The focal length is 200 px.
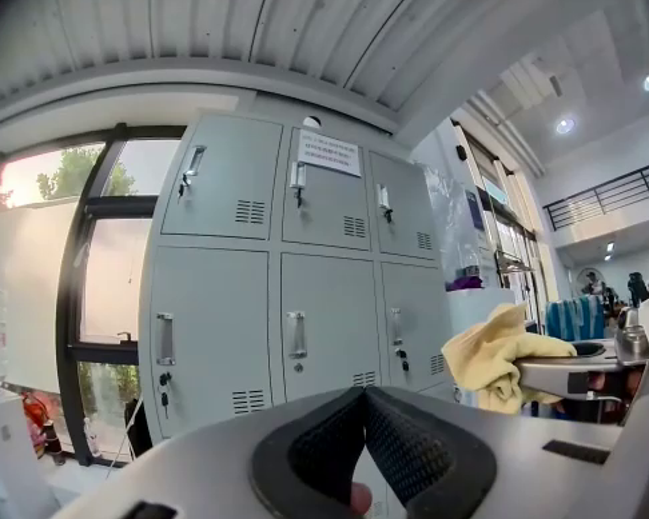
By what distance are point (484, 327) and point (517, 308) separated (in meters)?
0.04

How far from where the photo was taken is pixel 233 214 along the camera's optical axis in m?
0.49

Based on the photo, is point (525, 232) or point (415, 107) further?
point (525, 232)

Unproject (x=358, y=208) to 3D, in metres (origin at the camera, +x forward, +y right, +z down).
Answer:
(0.625, 0.103, -0.161)

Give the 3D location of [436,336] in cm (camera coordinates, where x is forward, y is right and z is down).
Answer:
(57.7, 37.2, 25.7)

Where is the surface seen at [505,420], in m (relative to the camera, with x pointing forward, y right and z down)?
(0.043, 0.068, 0.061)

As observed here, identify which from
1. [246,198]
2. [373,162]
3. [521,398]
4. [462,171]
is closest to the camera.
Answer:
[521,398]

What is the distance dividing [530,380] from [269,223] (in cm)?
55.9

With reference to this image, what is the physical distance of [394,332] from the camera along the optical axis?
53.1 cm

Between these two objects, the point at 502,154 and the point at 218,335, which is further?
the point at 502,154

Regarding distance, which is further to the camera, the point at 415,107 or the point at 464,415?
the point at 415,107

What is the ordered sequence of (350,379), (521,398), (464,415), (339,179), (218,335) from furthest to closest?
(339,179) > (350,379) > (218,335) > (521,398) > (464,415)

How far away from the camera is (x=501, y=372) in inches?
4.70

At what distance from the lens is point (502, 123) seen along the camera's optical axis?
128.80 inches

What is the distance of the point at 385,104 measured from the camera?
1.52 meters

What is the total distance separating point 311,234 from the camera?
0.54 meters

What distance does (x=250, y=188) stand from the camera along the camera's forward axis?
527 mm

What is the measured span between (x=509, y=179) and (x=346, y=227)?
20.354 feet

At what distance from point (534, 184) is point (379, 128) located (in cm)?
633.3

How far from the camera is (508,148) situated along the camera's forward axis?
3.76 metres

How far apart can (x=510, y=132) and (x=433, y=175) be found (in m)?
5.45

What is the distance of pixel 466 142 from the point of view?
3.01 m

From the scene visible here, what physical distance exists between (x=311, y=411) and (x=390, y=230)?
635mm
